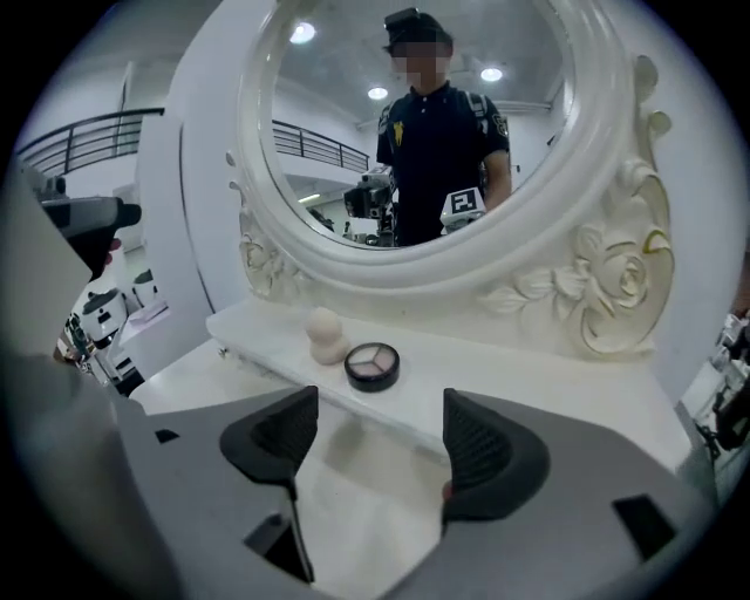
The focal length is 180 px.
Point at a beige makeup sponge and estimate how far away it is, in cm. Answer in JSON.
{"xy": [325, 335], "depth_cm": 16.5}
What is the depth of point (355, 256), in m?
0.201
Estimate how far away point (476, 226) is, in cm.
13.0
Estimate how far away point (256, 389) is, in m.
0.251
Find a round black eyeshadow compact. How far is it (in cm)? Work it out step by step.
Position in the image: (374, 366)
Edge pixels: (345, 367), (399, 367)
Size in pixels = 399 − 345 = 54 px
True size ≈ 4.7 cm
Distance = focal length × true size / size in pixels = 180 × 4.7 / 54 = 15.7 cm
